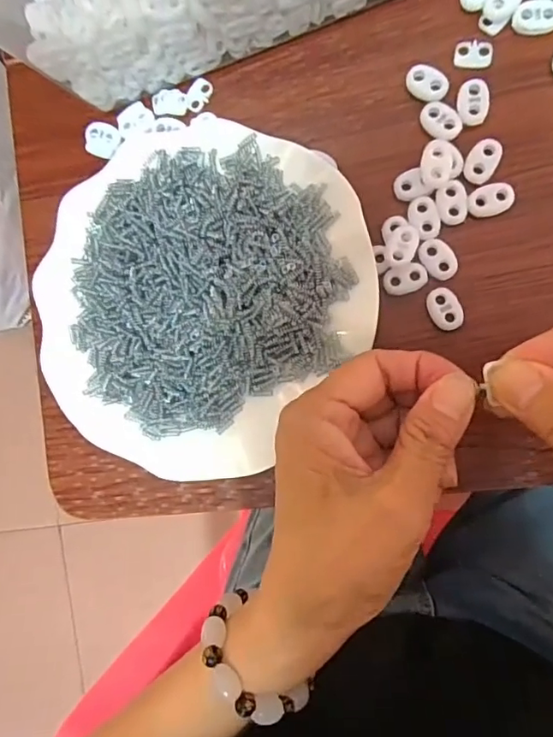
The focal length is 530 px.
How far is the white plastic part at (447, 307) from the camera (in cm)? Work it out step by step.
Edges: (445, 287), (445, 331)
Physical span ≈ 2.3 cm
Apparent span = 331 - 287 = 44 px
Depth = focal length · physical span / apparent span = 530 · 2.3 / 44 = 27.7 cm
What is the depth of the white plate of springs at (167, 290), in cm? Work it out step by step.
Edges: (212, 117), (212, 480)
Physical span ≈ 20.0 cm
Apparent span = 480 - 117 = 363 px
Depth = focal length · physical span / apparent span = 530 · 20.0 / 363 = 29.2 cm
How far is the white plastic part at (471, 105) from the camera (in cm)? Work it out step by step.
Edges: (472, 78), (472, 127)
Physical span ≈ 2.5 cm
Apparent span = 127 - 78 = 49 px
Depth = focal length · physical span / apparent span = 530 · 2.5 / 49 = 27.0 cm
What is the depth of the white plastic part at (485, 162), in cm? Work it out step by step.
Edges: (494, 139), (470, 183)
Physical span ≈ 2.6 cm
Apparent span = √((494 - 470)² + (183 - 139)²) = 50 px
Depth = focal length · physical span / apparent span = 530 · 2.6 / 50 = 27.6 cm
